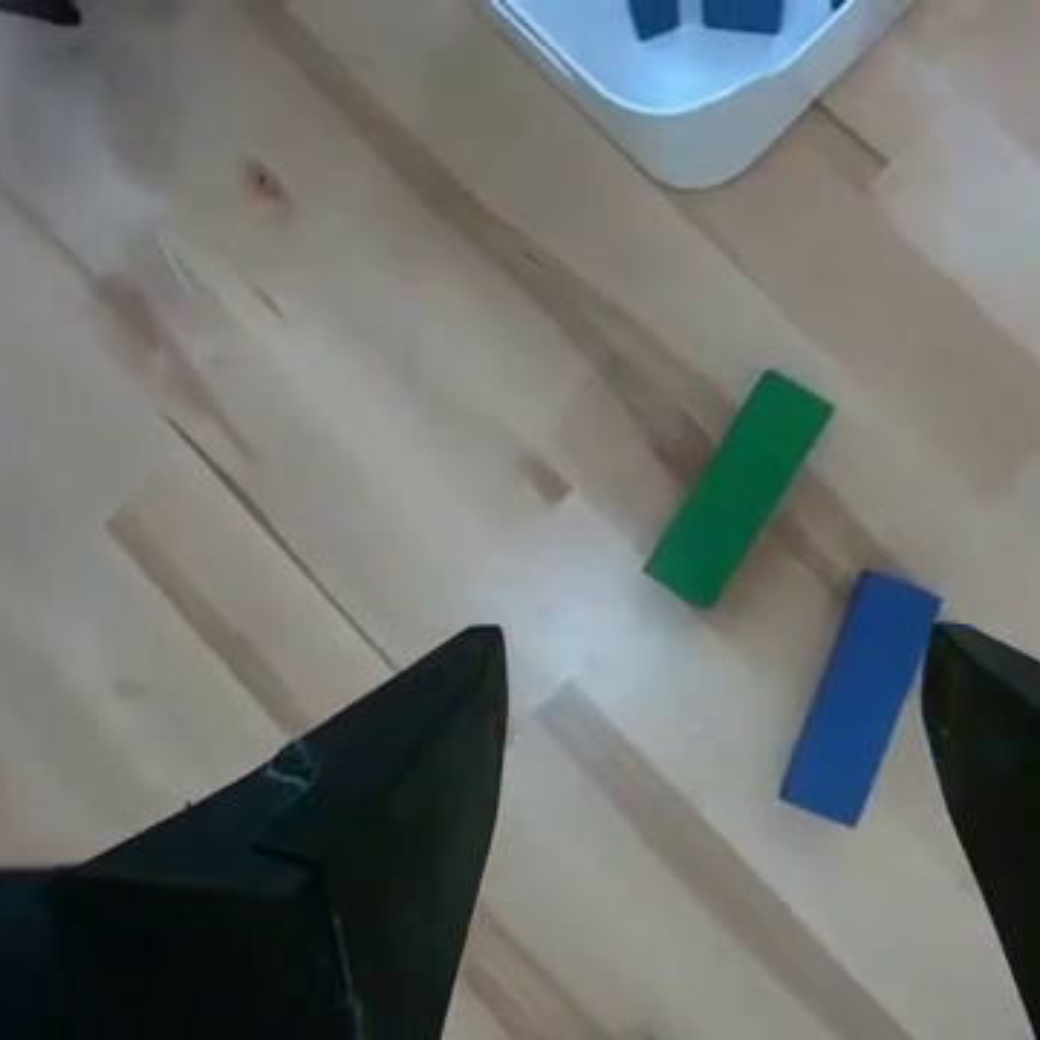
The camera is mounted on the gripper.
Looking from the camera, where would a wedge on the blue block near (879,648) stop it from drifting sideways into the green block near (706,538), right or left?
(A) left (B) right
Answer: A
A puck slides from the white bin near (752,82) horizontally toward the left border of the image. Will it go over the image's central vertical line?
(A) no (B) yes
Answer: B
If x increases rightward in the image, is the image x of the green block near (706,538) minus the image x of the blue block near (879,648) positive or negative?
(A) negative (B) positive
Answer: A
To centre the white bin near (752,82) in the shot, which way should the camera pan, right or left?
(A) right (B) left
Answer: A
